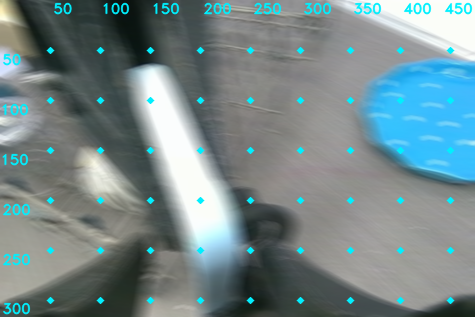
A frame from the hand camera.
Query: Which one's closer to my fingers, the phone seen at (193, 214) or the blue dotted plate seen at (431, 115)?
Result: The phone.
